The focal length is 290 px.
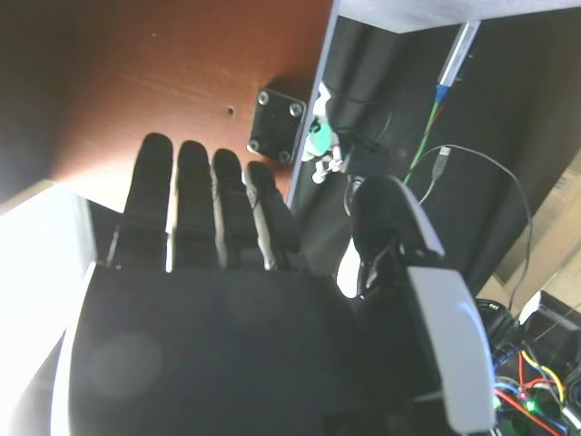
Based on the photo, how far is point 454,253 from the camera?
118.7 cm

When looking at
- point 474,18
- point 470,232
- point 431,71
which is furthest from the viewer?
point 470,232

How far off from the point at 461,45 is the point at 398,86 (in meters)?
0.47

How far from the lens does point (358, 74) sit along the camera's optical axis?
80.4cm

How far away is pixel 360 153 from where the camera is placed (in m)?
0.46

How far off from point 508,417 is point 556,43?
1027 millimetres

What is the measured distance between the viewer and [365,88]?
826mm

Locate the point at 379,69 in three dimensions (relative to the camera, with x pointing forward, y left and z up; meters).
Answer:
(0.796, -0.248, 0.464)

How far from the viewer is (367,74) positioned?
80.4cm

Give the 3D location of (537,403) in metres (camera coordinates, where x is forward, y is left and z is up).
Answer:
(0.297, -0.271, -0.186)

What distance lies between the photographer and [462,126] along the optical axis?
896mm

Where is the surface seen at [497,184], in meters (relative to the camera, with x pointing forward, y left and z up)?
(1.011, -0.740, 0.179)

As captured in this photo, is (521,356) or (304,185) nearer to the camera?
(521,356)

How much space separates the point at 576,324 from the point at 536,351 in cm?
8.1

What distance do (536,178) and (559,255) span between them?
1884 millimetres

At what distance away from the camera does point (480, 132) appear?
2.967 ft

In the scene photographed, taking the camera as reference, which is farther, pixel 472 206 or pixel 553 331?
pixel 472 206

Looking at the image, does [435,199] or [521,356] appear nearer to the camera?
[521,356]

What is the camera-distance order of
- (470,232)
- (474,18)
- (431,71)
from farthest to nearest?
1. (470,232)
2. (431,71)
3. (474,18)

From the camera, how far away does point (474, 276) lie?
1.26 meters

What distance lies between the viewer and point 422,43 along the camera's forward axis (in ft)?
2.49

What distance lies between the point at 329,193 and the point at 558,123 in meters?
0.78

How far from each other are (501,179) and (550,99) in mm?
280
